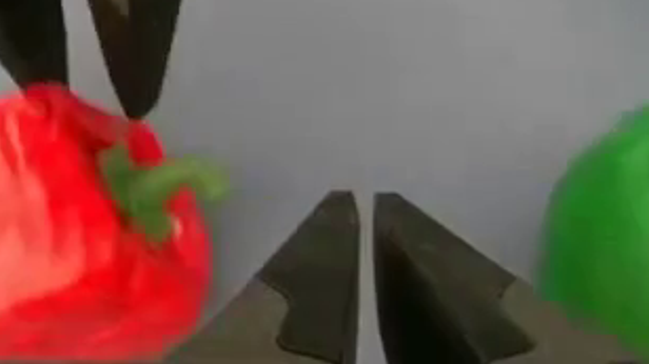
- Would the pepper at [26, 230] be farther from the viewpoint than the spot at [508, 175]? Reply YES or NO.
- NO
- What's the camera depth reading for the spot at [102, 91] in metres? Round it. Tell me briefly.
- 0.22 meters from the camera.
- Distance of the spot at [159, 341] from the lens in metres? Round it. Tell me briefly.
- 0.16 meters from the camera.
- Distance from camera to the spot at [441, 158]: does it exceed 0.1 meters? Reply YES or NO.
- YES
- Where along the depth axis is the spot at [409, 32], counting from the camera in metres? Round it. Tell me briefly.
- Maybe 0.21 meters.
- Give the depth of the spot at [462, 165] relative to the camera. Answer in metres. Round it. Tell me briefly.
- Maybe 0.19 meters.
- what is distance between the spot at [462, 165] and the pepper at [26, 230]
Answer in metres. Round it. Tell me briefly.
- roughly 0.11 meters
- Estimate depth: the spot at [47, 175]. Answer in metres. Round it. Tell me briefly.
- About 0.14 meters.
